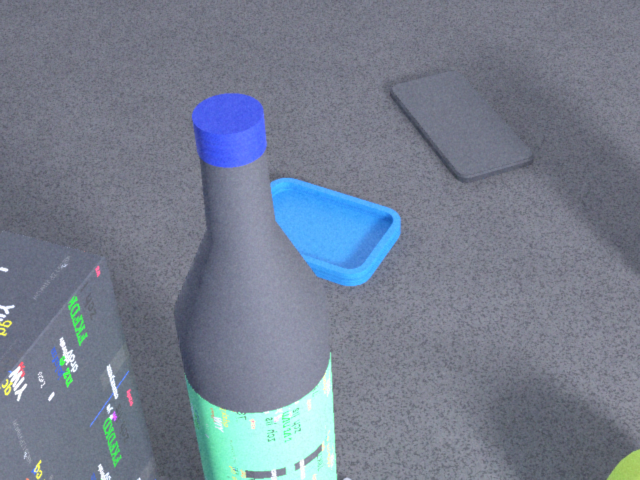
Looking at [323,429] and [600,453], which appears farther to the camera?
[600,453]

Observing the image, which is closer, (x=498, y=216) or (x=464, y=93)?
(x=498, y=216)

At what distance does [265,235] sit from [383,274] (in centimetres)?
33.6

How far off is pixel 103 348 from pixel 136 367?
184 millimetres

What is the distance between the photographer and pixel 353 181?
0.875 m

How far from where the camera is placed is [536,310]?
75.4 cm

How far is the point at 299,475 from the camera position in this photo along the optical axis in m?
0.546

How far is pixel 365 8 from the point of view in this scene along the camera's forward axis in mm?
1093

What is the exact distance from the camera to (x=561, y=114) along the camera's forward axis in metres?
0.936

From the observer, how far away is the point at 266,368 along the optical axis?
1.584 ft

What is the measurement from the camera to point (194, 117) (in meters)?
0.429

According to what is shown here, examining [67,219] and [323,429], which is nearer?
[323,429]

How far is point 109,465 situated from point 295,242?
0.281 metres

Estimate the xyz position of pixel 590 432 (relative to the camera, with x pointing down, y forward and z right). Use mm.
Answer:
(125, 670, 176)

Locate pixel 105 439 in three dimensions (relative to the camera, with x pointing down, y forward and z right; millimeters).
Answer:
(111, 573, -119)

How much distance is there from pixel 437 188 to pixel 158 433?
32.3 centimetres

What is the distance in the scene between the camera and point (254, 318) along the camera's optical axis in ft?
1.549
